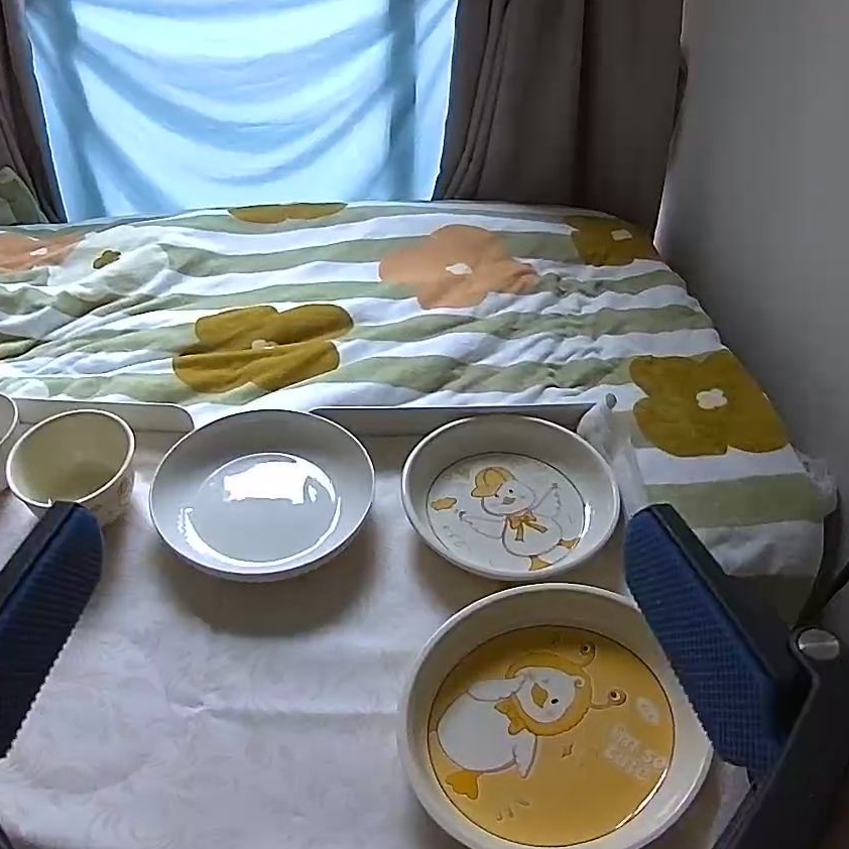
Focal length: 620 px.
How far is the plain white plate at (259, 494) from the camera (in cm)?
50.9
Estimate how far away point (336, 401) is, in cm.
85.5
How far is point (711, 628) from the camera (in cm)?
7.8
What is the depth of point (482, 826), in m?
0.263
